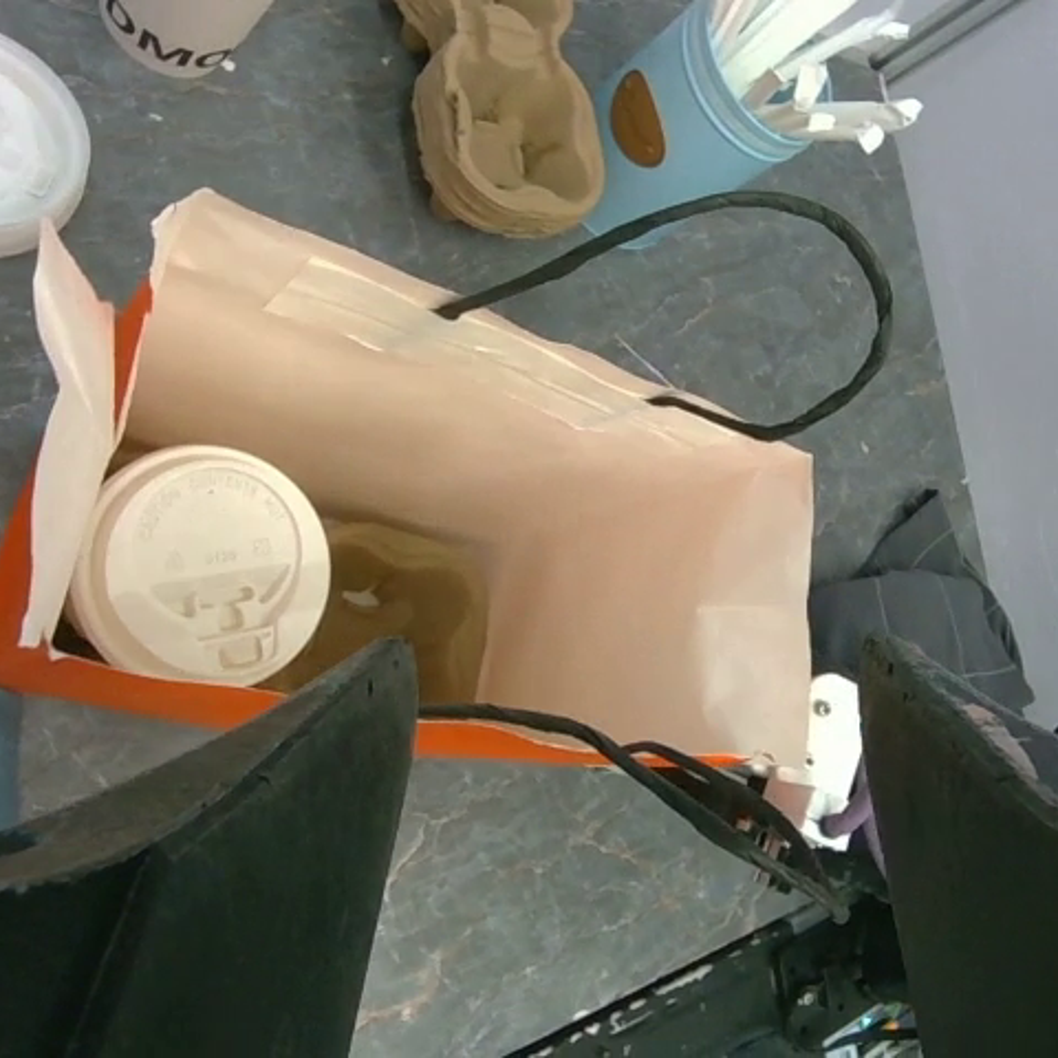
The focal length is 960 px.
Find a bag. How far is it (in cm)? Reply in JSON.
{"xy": [452, 428], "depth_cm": 35.4}
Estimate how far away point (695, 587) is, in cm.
35.6
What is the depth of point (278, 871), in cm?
9.3
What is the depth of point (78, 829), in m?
0.078
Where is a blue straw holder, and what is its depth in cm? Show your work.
Position in the image: (691, 144)
Edge pixels: (619, 73), (702, 195)
Apparent span = sqrt((702 - 619)**2 + (195 - 73)**2) = 148 px
Physical span ~ 8.8 cm
Distance from the camera = focal length * physical span / apparent span = 960 * 8.8 / 148 = 57.1 cm
